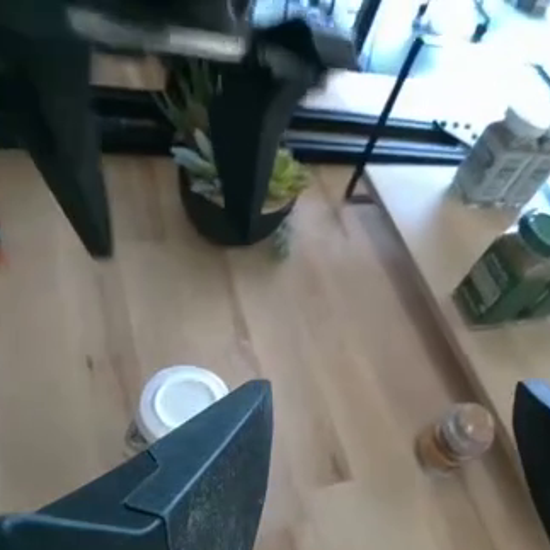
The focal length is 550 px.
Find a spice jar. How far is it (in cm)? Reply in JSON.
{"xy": [457, 440], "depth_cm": 38.9}
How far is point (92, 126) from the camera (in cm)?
18.4
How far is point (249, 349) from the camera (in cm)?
43.0
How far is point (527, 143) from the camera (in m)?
0.518
